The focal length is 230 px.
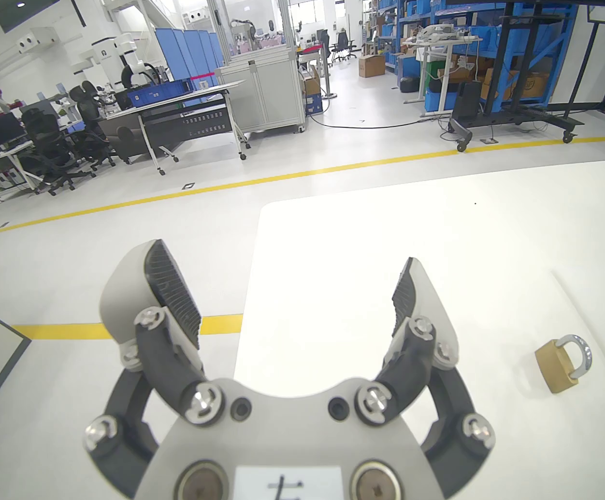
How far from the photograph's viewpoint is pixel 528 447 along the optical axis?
0.188 meters

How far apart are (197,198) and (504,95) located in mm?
3367

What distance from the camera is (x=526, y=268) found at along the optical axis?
1.022ft

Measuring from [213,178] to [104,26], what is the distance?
5277 millimetres

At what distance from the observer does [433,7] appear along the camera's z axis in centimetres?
316.4

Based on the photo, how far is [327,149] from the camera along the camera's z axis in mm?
2554

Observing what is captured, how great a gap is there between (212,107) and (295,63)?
1.122 m

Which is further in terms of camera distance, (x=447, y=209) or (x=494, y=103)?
(x=494, y=103)

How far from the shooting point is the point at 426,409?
0.735 feet

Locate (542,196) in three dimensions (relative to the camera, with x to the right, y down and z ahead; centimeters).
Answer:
(44.7, -9.9, 40.8)

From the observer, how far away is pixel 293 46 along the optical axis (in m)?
2.619

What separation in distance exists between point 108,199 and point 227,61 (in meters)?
2.156

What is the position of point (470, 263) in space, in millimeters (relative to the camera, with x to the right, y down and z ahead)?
(245, 20, 333)

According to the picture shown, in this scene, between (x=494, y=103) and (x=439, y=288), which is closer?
(x=439, y=288)

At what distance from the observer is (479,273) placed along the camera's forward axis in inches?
12.57

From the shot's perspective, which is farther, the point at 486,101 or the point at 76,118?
the point at 76,118

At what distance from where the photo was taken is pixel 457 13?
271.8cm

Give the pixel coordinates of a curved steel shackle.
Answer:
(580, 350)
